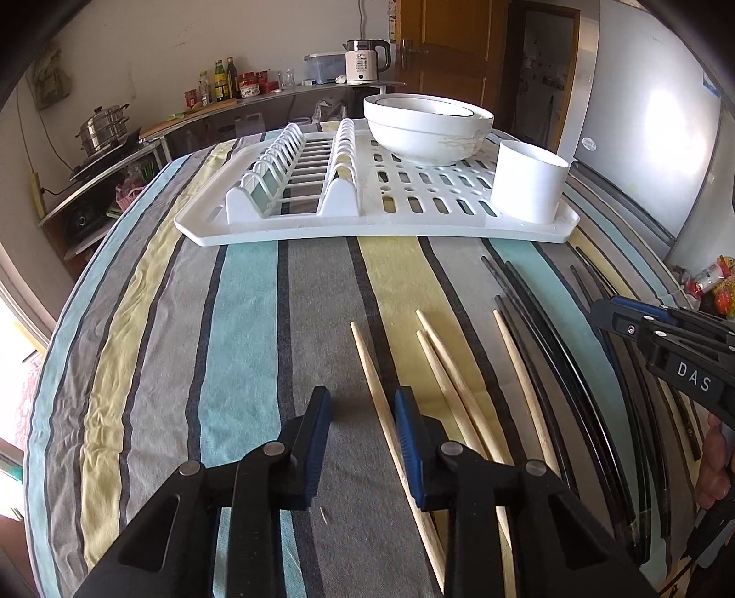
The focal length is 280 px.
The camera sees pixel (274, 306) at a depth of 16.6 cm.
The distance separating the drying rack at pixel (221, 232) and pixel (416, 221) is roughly 15.0 cm.
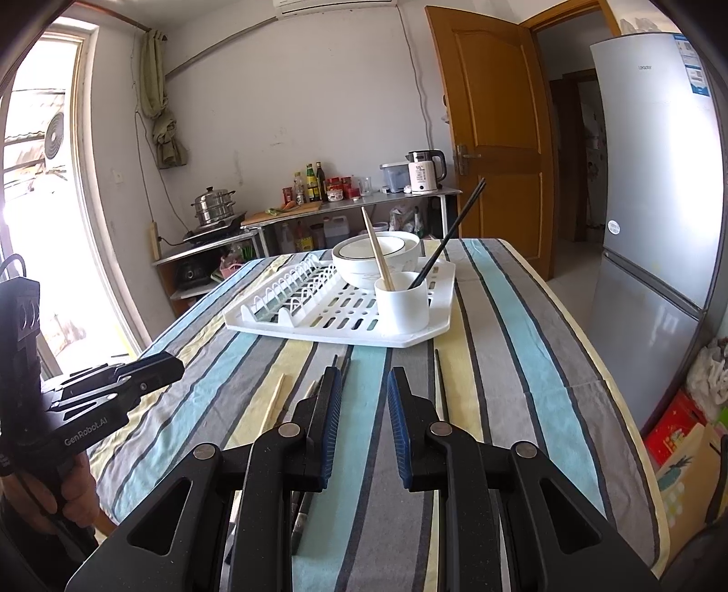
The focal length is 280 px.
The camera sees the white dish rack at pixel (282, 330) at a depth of 41.1 cm.
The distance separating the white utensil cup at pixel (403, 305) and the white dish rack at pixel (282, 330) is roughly 18.9 cm.
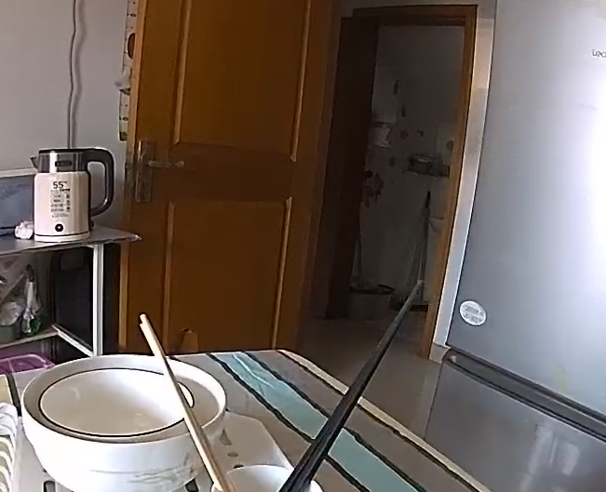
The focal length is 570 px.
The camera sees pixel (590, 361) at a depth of 94.1 cm.
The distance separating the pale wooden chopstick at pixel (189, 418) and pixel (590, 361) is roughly 85.8 cm.
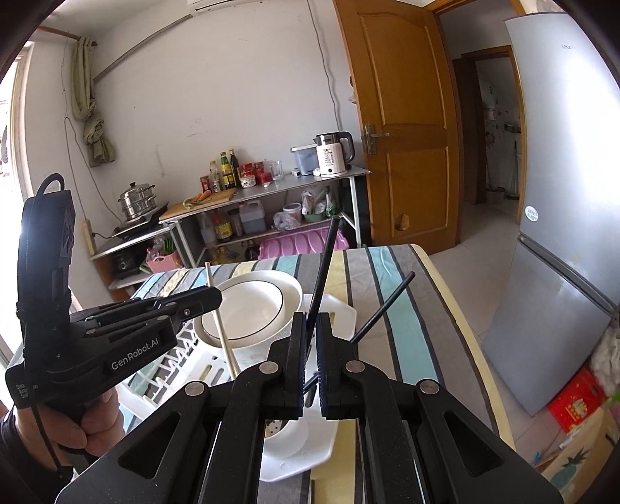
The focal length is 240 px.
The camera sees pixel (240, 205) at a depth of 152.1 cm.
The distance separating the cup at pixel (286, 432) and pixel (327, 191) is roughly 151.6 cm.
